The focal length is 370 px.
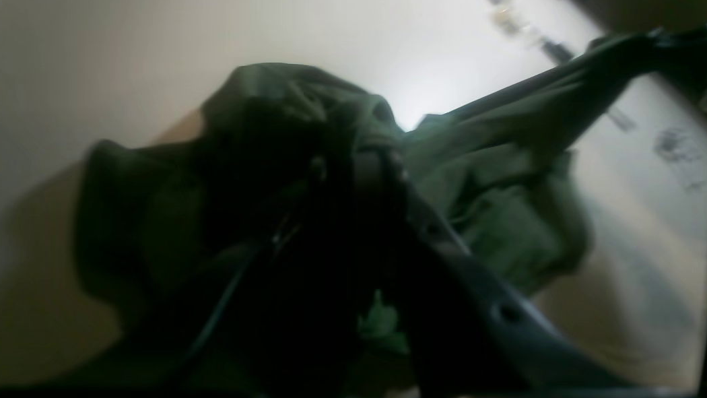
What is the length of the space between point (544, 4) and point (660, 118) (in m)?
0.38

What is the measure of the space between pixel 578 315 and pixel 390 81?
279 millimetres

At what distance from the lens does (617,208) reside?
0.47m

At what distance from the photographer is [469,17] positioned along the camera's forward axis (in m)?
0.60

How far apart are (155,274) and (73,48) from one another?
6.88 inches

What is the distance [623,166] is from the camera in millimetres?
550

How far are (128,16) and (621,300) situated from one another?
503 mm

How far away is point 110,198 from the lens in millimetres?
176

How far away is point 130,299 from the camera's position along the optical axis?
16.7cm

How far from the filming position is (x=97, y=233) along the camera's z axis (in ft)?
0.57

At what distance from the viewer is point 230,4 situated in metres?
0.33

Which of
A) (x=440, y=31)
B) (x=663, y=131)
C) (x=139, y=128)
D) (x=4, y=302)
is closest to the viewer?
(x=4, y=302)

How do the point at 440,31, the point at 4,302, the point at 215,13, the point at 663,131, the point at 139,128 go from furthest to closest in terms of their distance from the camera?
the point at 663,131, the point at 440,31, the point at 215,13, the point at 139,128, the point at 4,302

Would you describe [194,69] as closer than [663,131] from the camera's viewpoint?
Yes

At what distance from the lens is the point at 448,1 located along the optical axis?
597 mm

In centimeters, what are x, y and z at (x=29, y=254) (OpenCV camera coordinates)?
(-15.1, 2.6, 16.9)

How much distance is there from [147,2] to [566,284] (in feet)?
1.41

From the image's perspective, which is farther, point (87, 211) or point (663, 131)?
point (663, 131)

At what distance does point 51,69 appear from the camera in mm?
220

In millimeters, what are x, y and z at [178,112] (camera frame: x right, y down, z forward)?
(-118, -58, 245)

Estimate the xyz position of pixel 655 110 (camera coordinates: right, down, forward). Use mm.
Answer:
(674, -197, 803)

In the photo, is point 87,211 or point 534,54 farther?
point 534,54

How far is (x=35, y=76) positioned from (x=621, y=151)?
71.6cm
